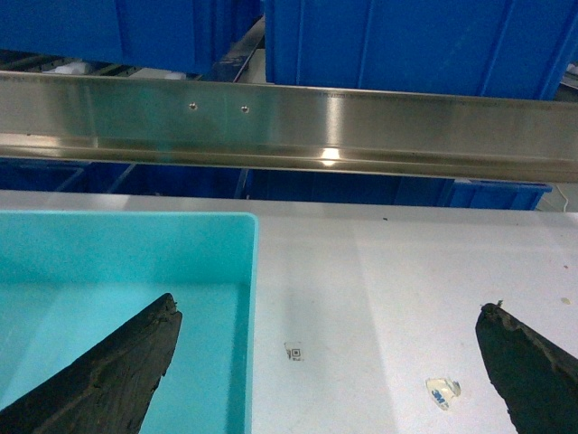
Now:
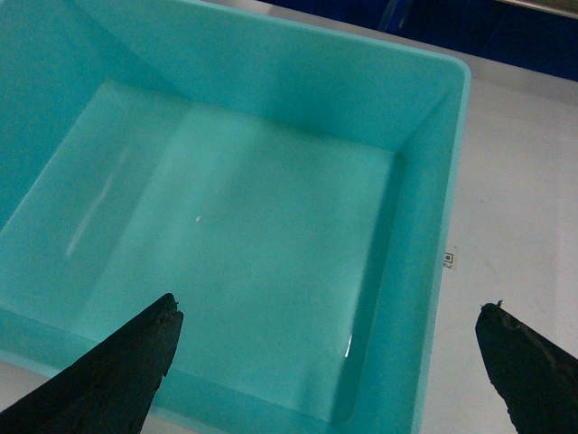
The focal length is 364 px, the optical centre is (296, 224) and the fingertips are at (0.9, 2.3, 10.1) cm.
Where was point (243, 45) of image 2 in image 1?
[102, 234]
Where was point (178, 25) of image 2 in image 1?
[43, 230]
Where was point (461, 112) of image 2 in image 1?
[255, 243]
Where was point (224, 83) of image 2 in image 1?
[92, 263]
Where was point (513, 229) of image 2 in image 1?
[339, 315]
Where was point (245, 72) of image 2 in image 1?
[109, 252]
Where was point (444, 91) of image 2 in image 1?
[248, 233]
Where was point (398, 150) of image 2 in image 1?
[240, 280]
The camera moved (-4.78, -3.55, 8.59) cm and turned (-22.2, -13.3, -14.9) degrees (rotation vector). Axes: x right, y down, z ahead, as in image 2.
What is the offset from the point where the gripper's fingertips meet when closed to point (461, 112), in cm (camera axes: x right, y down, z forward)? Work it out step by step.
Match in image 1: (255, 243)
Lens distortion: small
With the camera's turn undone = (255, 243) rotated by (22.2, 13.3, 14.9) degrees = (356, 97)
Disparity in x = 356 - 461 = -105 px
Pixels from centre = 356 - 296 = 60 px
Depth = (focal length * move right - pixels from centre * move ahead) / disparity = (364 * (-4.78) - 60 * 8.59) / (-105) = (-1739.92 - 515.4) / (-105) = -2255.32 / (-105) = 21.5 cm
Right of the camera = (x - centre x) * depth / focal length = (461 - 296) * 21.5 / 364 = 9.7 cm
Down from the camera = (y - centre y) * depth / focal length = (112 - 224) * 21.5 / 364 = -6.6 cm
Offset = (right, down, depth) - fingertips = (9.7, -6.6, 21.5) - (0.9, 2.3, 10.1) = (8.8, -8.9, 11.4) cm
Between the fingers? no
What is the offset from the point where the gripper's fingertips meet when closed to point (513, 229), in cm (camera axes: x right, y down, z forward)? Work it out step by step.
Match in image 1: (339, 315)
Lens distortion: small
With the camera's turn undone = (339, 315) rotated by (22.2, 13.3, 14.9) degrees = (419, 193)
Disparity in x = 419 - 513 = -94 px
Pixels from centre = 419 - 296 = 123 px
Depth = (focal length * move right - pixels from centre * move ahead) / disparity = (364 * (-4.78) - 123 * 8.59) / (-94) = (-1739.92 - 1056.57) / (-94) = -2796.49 / (-94) = 29.7 cm
Right of the camera = (x - centre x) * depth / focal length = (513 - 296) * 29.7 / 364 = 17.7 cm
Down from the camera = (y - centre y) * depth / focal length = (229 - 224) * 29.7 / 364 = 0.4 cm
Offset = (right, down, depth) - fingertips = (17.7, 0.4, 29.7) - (0.9, 2.3, 10.1) = (16.8, -1.9, 19.6) cm
Between the fingers? no
